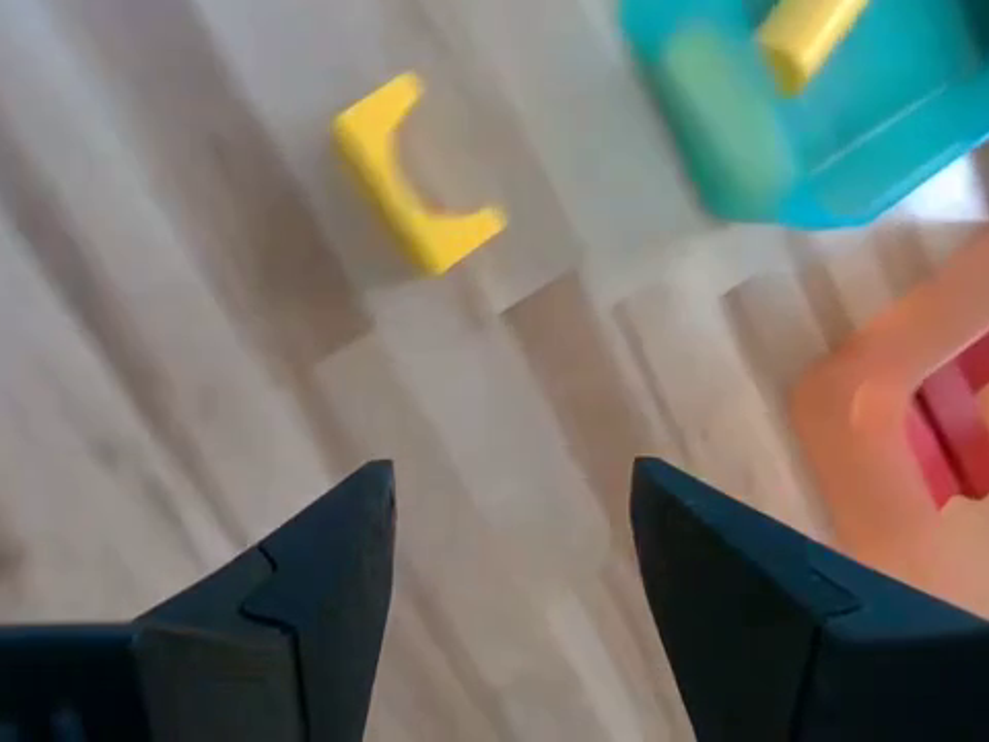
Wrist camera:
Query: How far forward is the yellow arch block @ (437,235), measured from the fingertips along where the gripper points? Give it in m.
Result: Around 0.131 m
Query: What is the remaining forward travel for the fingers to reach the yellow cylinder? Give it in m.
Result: Around 0.190 m
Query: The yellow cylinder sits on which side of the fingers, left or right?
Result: Right
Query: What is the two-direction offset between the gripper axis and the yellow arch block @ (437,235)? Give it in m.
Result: 0.018 m to the left, 0.020 m up
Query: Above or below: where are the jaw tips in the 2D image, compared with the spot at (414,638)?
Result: Above
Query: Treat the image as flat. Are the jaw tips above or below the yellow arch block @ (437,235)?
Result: Below
